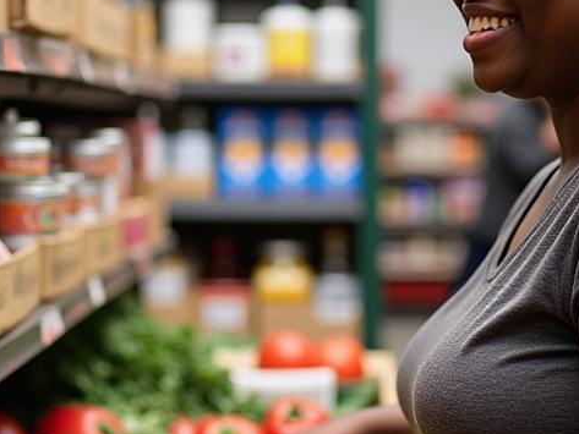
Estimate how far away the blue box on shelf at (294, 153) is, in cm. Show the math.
Edge pixels: (291, 109), (291, 198)
True span: about 38.9 cm
Apparent span = 198 - 109 = 89 px
Focal length: about 1370 px
Depth = focal length * true span / apparent span = 1370 * 38.9 / 89 = 598.8 cm
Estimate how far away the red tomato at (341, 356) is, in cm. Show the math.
Edge pixels: (341, 334), (341, 383)
True span: about 14.1 cm
Apparent span = 383 - 334 = 49 px
Depth = focal length * true span / apparent span = 1370 * 14.1 / 49 = 394.2 cm
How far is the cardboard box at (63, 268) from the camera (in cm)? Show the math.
Edge pixels: (63, 230), (63, 296)
True span: about 12.5 cm
Apparent span = 296 - 230 = 66 px
Depth = focal length * true span / apparent span = 1370 * 12.5 / 66 = 259.5 cm
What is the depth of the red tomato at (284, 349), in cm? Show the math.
Edge pixels: (257, 349), (318, 349)
True span: about 17.4 cm
Apparent span = 318 - 257 = 61 px
Depth = focal length * true span / apparent span = 1370 * 17.4 / 61 = 390.8 cm
